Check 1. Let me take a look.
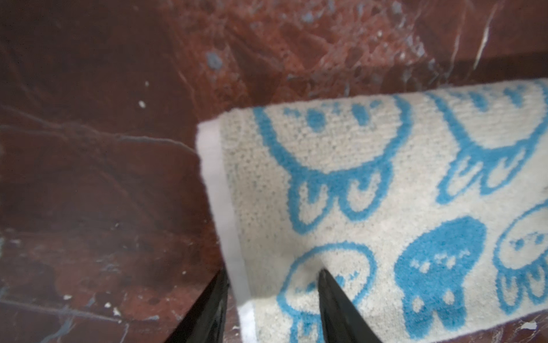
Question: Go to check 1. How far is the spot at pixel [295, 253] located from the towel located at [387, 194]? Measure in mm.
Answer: 43 mm

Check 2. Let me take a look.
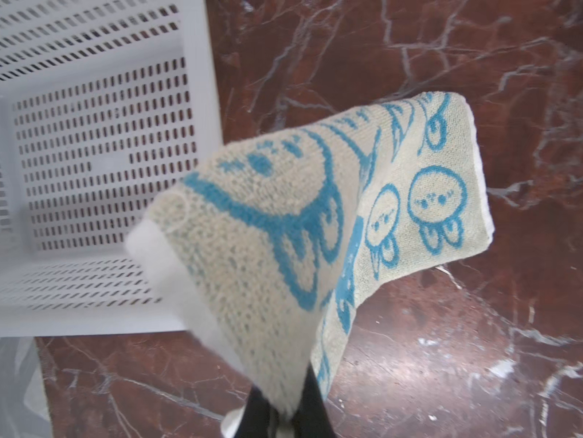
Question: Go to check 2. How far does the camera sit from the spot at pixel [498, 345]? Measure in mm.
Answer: 227 mm

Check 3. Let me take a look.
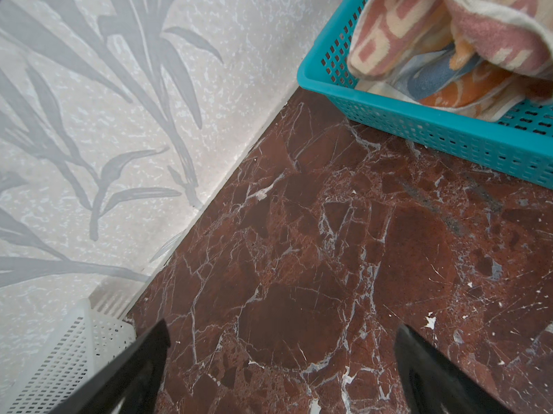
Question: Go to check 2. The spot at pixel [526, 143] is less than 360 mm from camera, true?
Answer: yes

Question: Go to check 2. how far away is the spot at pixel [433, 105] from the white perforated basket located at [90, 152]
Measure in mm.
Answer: 345 mm

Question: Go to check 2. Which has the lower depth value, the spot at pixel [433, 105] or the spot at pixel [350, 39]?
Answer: the spot at pixel [433, 105]

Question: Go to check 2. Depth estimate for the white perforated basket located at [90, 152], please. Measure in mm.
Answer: 273 mm

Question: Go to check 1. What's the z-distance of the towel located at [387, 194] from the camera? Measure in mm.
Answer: 75 mm

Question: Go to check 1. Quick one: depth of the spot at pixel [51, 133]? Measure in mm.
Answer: 62 mm

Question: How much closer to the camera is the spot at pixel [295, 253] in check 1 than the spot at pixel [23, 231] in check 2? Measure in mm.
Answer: 212 mm

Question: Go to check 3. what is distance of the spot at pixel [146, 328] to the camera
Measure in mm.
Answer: 463 mm

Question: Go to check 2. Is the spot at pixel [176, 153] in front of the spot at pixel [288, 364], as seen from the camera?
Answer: no

